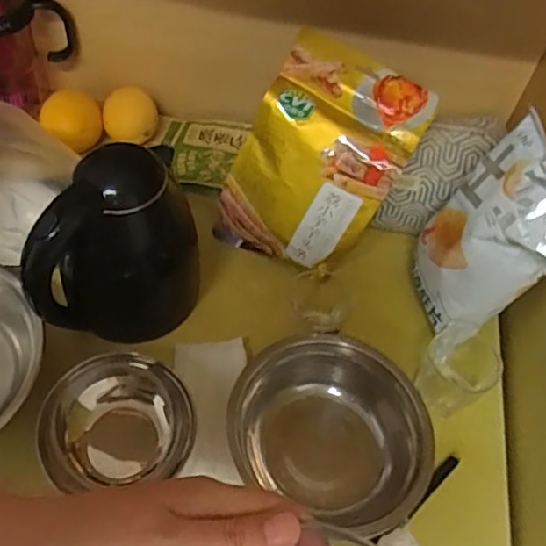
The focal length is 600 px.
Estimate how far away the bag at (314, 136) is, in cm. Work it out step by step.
Endpoints: (373, 60), (267, 255)
Real span ≈ 26.2 cm
Apparent span = √((373 - 267)² + (255 - 60)²) = 222 px
Distance from the camera = focal length · real span / apparent span = 600 · 26.2 / 222 = 70.8 cm
